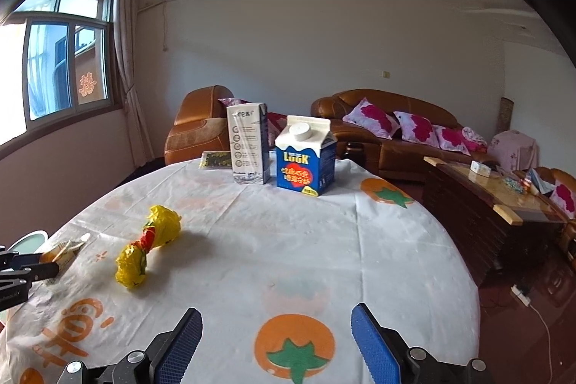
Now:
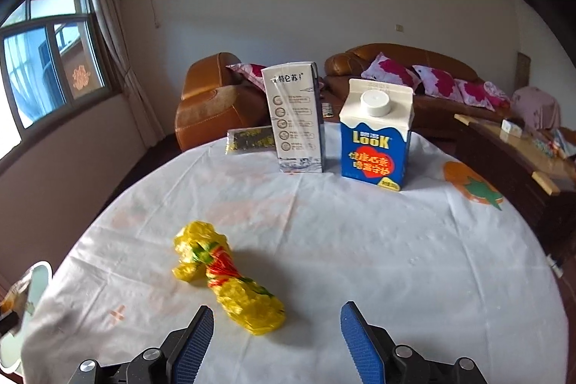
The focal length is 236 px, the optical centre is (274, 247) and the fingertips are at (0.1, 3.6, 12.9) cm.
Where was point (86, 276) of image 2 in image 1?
[80, 234]
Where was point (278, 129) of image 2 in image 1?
[234, 150]
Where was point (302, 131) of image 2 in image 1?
[250, 152]
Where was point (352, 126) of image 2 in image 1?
[283, 148]
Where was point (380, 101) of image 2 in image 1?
[302, 129]
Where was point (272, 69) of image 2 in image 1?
[234, 107]
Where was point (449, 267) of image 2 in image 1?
[338, 237]
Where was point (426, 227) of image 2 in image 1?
[328, 216]
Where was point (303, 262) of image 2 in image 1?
[229, 228]
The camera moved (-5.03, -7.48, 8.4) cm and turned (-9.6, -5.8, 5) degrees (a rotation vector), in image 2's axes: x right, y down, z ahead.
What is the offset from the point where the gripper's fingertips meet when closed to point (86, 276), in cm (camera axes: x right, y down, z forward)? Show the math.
In image 1: (80, 234)
Lens distortion: too large to triangulate
Estimated depth ~ 20.6 cm
Right of the camera ~ -21.6 cm
Down from the camera ~ 3.3 cm
Offset = (right, down, depth) - fingertips = (-21.6, 3.3, 20.6) - (0.1, 3.6, 12.9) = (-21.7, -0.3, 7.7) cm
Between the fingers? no
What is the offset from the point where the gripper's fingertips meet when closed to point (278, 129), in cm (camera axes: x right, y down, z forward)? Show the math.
In image 1: (234, 150)
Lens distortion: too large to triangulate
Estimated depth ~ 24.5 cm
Right of the camera ~ 0.5 cm
Down from the camera ~ -13.5 cm
Offset = (right, down, depth) - fingertips = (0.5, -13.5, 24.5) - (0.1, 3.6, 12.9) = (0.4, -17.1, 11.6) cm
Between the fingers? no
